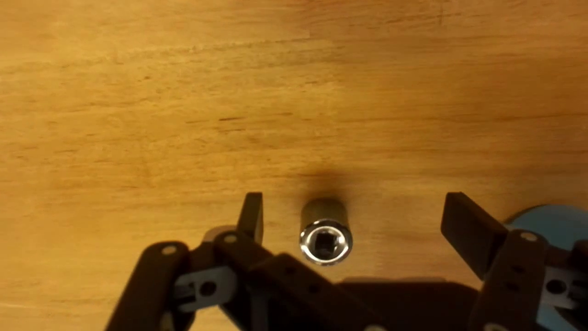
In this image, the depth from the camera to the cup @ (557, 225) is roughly 181 mm.
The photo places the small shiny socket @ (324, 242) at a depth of 170 mm.
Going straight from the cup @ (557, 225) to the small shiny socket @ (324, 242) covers 127 mm.
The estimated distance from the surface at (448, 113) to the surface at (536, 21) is 56 mm.
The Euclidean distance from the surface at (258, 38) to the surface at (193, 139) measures 64 mm.
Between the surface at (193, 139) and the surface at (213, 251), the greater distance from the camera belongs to the surface at (193, 139).
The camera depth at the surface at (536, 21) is 159 mm.
